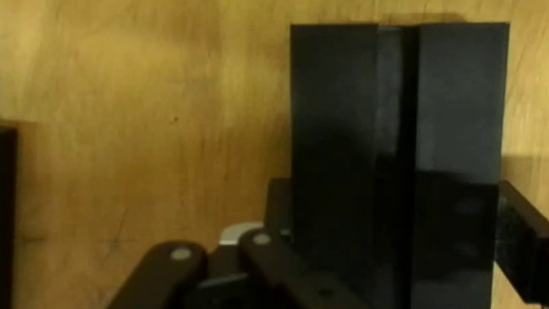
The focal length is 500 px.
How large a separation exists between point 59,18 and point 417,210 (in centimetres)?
12.9

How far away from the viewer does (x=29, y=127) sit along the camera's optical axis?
0.558ft

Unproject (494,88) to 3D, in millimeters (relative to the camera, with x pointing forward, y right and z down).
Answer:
(144, 65, -19)

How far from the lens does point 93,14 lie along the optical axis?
163 mm

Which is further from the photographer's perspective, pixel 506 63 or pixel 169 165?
pixel 169 165

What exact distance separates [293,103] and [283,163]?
0.032 metres

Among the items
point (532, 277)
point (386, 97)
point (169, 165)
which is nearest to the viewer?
point (532, 277)

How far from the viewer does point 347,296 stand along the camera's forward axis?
0.093 m

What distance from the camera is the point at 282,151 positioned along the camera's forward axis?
17.2 centimetres

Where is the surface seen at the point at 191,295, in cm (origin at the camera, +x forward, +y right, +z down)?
(10.7, -1.7, 2.9)

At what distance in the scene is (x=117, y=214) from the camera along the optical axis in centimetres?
17.6

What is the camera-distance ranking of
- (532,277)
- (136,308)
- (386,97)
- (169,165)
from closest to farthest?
(136,308) < (532,277) < (386,97) < (169,165)

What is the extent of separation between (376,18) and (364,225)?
6.8 cm

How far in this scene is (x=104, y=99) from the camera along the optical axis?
168 millimetres

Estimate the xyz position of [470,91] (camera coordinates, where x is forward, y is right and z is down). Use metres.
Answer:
(0.144, 0.058, -0.018)

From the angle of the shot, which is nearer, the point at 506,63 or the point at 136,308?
the point at 136,308

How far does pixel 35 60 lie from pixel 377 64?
11.0 centimetres

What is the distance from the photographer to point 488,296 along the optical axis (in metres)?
0.156

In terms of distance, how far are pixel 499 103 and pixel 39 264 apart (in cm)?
16.1

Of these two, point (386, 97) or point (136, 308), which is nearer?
point (136, 308)

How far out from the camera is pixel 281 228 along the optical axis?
128mm

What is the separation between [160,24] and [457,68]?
9.4 cm

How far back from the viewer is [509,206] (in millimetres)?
142
